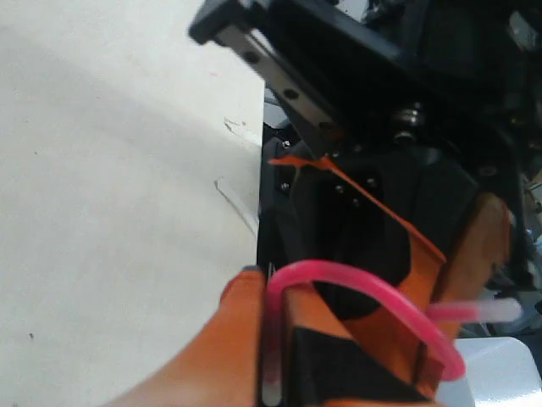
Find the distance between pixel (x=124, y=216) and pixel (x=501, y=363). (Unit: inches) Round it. 18 in
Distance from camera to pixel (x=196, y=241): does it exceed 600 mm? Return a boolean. false
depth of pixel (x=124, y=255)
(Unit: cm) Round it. 32 cm
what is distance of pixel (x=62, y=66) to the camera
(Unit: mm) 377 mm
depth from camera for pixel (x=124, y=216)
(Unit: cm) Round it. 34 cm
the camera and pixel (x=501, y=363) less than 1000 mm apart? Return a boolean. true
